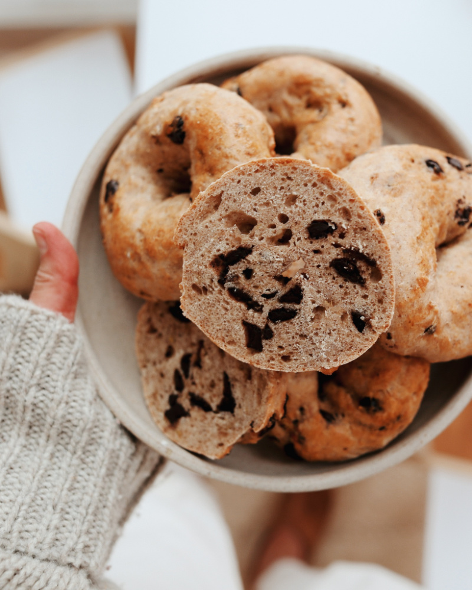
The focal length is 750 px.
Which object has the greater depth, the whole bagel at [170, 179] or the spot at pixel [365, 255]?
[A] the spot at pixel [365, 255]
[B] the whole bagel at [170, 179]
B
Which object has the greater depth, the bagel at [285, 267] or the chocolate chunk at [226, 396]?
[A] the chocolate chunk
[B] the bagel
A
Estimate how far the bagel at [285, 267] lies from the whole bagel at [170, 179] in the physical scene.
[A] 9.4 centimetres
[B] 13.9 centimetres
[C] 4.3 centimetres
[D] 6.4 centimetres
A
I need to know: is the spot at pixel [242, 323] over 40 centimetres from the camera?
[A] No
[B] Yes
A
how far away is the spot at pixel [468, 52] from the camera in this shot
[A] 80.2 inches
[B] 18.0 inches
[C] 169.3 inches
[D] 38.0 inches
B
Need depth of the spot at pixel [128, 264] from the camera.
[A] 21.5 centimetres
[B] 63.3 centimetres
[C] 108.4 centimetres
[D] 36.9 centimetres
D
